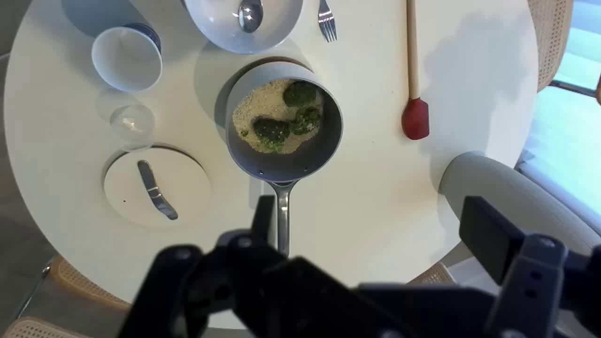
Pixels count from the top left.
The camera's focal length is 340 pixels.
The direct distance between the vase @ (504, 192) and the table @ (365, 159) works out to 28.6 cm.
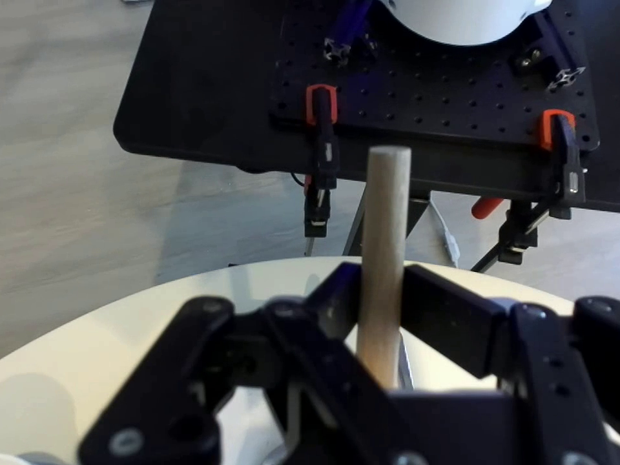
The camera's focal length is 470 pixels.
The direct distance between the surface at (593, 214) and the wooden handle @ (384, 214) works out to 144.4 cm.
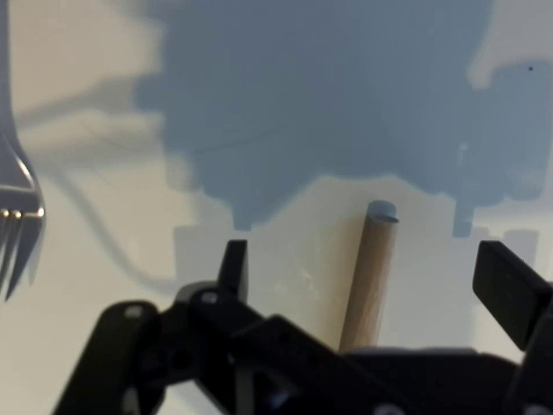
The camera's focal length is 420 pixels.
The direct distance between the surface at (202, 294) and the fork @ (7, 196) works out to 11.4 cm.
